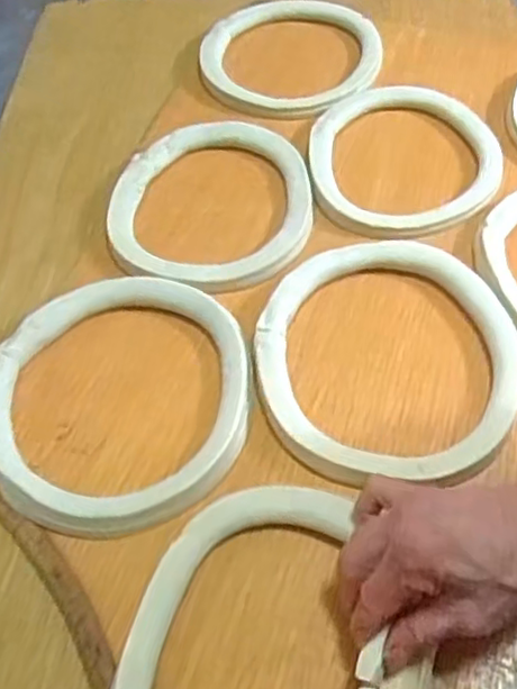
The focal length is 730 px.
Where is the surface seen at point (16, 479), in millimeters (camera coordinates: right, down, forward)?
(-154, 84, 493)

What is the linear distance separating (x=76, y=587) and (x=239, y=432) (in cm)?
13.3

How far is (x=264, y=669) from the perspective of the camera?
0.440 meters

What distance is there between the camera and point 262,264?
0.573m

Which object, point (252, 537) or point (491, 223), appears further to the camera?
point (491, 223)

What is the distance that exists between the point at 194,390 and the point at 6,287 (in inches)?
7.77

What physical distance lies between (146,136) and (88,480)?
34.8 cm

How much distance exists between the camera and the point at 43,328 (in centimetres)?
55.4

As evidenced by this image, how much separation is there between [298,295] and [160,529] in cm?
19.0

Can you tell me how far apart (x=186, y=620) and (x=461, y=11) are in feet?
2.138

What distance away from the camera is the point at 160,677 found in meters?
0.447

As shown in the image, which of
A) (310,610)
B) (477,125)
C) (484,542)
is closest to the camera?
(484,542)

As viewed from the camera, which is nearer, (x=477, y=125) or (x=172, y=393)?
(x=172, y=393)

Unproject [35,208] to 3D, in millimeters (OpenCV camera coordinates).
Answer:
(-195, -120, 645)

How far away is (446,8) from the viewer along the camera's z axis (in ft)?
2.442

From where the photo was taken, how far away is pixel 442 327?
1.759 ft

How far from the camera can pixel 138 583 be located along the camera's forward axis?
0.469 metres

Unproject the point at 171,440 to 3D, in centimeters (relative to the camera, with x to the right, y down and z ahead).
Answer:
(-5.9, 6.4, 51.8)

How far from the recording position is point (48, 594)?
0.477 m

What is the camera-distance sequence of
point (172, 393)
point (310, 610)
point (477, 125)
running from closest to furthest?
1. point (310, 610)
2. point (172, 393)
3. point (477, 125)

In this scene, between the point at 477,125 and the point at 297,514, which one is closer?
the point at 297,514

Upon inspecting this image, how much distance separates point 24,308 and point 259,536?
27.7 cm

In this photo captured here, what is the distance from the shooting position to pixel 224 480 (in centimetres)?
48.9
